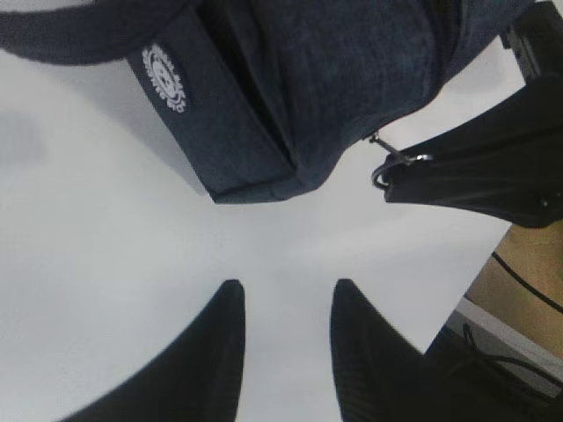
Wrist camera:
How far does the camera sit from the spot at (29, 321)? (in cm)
Relative to the camera, the spot at (29, 321) sits at a depth of 24.1 cm.
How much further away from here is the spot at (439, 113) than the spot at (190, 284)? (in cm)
Behind the spot at (190, 284), at a greater camera distance, sits the spot at (439, 113), by 5.3 cm.
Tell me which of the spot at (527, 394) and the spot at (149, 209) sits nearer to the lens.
In the comparison between the spot at (527, 394) and the spot at (149, 209), the closer to the camera is the spot at (149, 209).
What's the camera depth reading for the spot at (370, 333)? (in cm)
Relative to the camera, the spot at (370, 333) sits at a depth of 8.7 cm.
